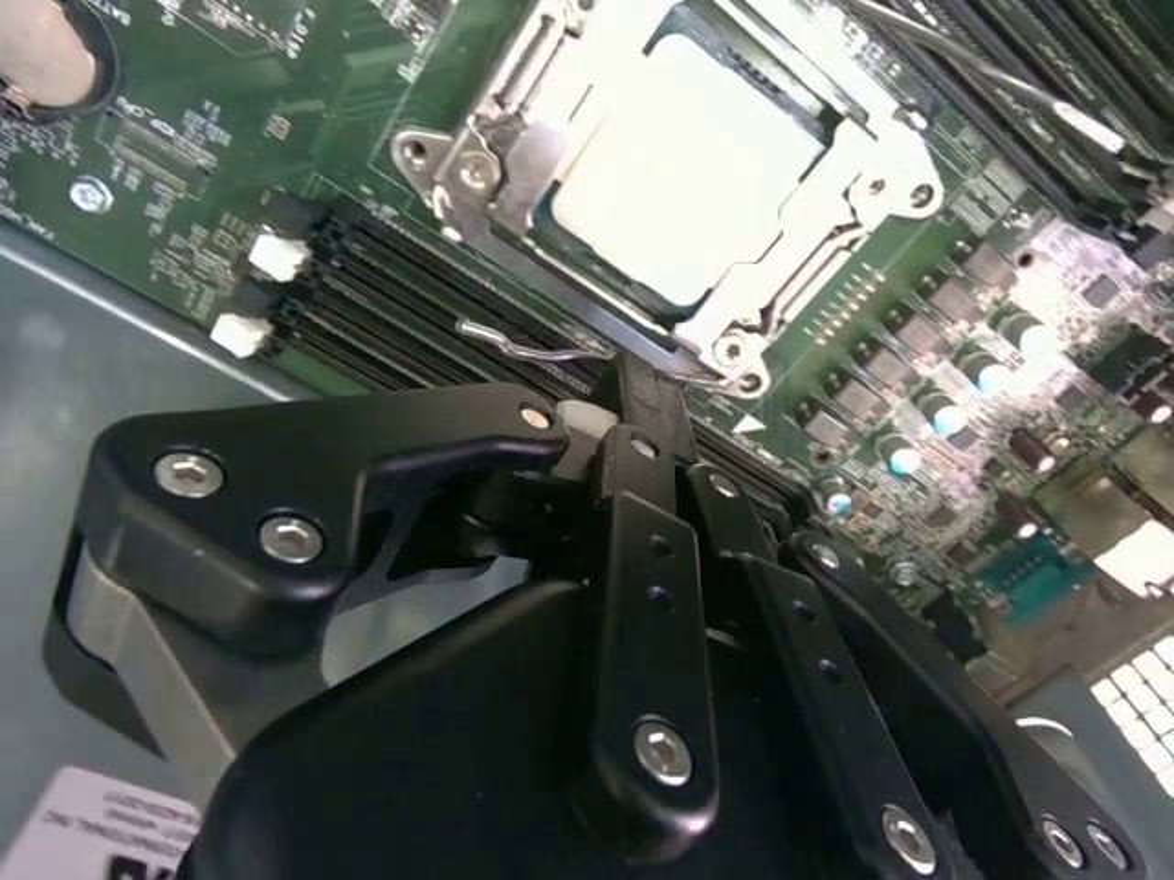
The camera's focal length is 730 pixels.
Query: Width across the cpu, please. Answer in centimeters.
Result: 4.4
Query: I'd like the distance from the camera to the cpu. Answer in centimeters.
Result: 14.9
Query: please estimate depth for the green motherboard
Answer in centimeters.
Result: 15.0
